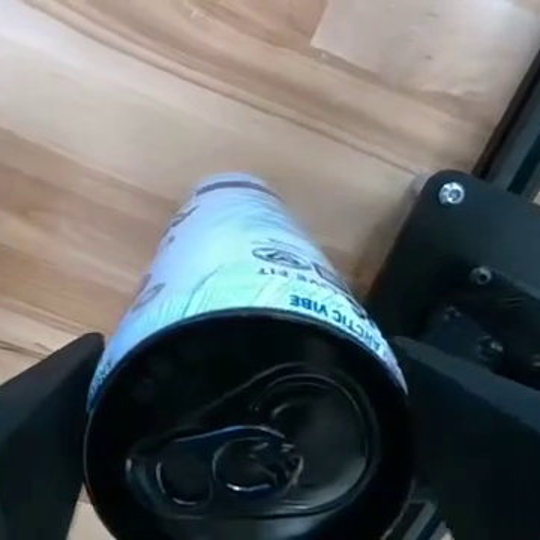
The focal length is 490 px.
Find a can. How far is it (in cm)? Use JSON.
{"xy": [251, 444], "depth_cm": 8.5}
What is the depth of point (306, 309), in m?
0.082
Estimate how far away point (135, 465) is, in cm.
8.5
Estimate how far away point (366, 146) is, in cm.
21.9
